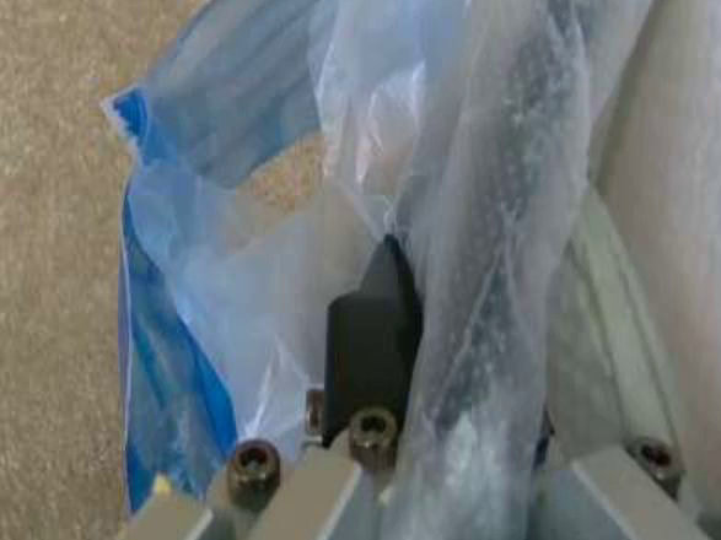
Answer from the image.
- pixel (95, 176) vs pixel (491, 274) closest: Pixel (491, 274).
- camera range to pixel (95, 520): 14.5 inches.
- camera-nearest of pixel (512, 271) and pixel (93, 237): Pixel (512, 271).
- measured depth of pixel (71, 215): 16.3 inches.
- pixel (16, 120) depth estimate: 16.5 inches.
